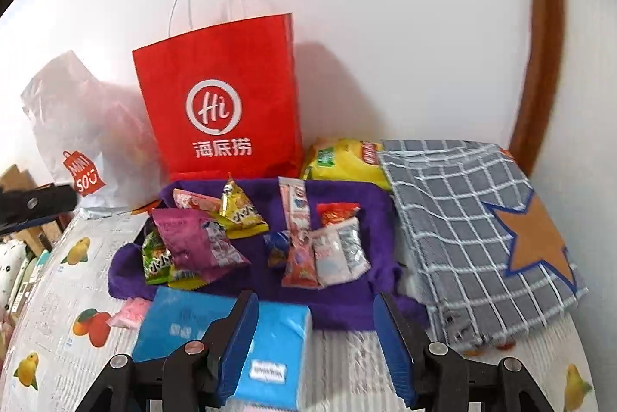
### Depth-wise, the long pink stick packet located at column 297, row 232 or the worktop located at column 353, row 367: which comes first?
Looks like the worktop.

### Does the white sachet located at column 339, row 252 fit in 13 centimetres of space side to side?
Yes

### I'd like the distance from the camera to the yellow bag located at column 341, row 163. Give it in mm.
It's 401 millimetres away.

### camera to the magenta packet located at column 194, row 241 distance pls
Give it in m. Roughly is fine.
Looks like 0.26 metres.

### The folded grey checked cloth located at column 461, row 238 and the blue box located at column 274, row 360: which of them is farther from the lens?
The folded grey checked cloth is deeper.

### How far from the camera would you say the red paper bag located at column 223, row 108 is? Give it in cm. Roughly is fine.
Around 32 centimetres.

